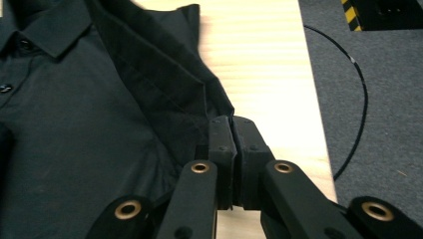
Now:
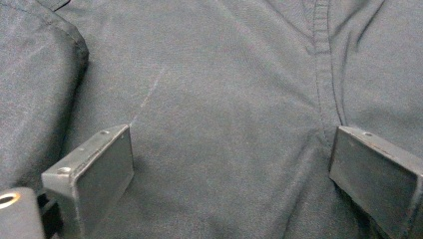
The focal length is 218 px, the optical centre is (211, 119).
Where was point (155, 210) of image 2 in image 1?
out of view
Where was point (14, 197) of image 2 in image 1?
on the gripper
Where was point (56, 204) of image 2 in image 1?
on the gripper
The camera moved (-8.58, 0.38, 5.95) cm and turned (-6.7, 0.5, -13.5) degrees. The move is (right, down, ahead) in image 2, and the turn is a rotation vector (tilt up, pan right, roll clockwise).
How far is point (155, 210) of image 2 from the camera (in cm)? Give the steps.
Same point in image 1: out of view, so can't triangulate
Depth by eye ≈ 10.3 cm
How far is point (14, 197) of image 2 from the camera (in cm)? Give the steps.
Same point in image 1: it moves with the camera, so can't triangulate
Depth by eye ≈ 5.6 cm
